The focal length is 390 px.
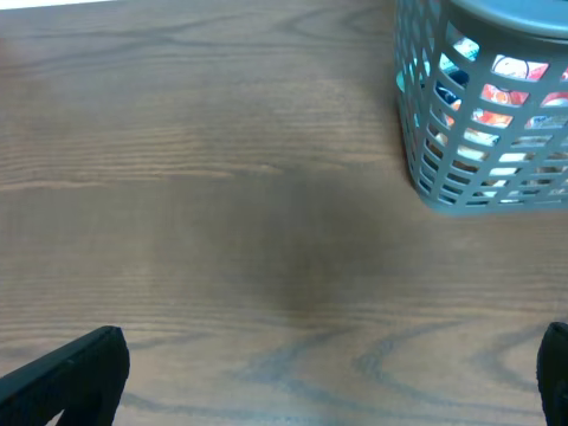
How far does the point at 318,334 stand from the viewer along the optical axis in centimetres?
37.1

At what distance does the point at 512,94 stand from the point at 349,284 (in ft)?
0.772

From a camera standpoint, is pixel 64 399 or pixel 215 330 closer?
pixel 64 399

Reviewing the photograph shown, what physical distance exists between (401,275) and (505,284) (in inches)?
4.04

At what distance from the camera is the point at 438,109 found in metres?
0.269

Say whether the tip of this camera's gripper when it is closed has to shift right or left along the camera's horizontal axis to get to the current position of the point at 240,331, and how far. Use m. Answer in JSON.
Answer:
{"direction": "left", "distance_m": 0.047}

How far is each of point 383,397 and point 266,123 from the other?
337 millimetres

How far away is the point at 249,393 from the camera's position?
0.357 meters

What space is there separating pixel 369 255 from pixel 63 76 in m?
0.507

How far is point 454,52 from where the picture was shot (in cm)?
21.0

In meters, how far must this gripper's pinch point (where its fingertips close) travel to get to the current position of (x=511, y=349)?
0.048

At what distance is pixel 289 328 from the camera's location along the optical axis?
37.7cm

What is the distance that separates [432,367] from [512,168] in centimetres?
19.1

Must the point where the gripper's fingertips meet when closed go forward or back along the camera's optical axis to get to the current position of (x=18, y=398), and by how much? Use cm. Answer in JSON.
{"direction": "back", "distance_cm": 2.6}

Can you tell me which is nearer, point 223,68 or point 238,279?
point 238,279

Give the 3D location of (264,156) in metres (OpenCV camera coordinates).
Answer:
(-0.023, -0.068, 0.470)

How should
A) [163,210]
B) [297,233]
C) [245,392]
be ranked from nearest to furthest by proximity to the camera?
[245,392]
[297,233]
[163,210]

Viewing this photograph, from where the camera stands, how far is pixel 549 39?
149 mm

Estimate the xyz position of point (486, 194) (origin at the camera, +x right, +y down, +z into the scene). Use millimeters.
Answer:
(184, -17, 337)

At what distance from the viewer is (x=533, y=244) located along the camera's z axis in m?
0.381

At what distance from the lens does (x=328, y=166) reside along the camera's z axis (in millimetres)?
453

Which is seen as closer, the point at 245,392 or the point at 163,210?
the point at 245,392

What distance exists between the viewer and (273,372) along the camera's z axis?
36.2cm

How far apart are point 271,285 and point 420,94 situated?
231mm

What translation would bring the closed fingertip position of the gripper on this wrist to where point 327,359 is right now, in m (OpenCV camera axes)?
(0.036, 0.104, 0.265)

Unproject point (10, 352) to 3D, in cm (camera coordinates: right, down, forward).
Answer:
(-27.6, 14.0, 40.3)

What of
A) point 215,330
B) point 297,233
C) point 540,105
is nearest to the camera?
point 540,105
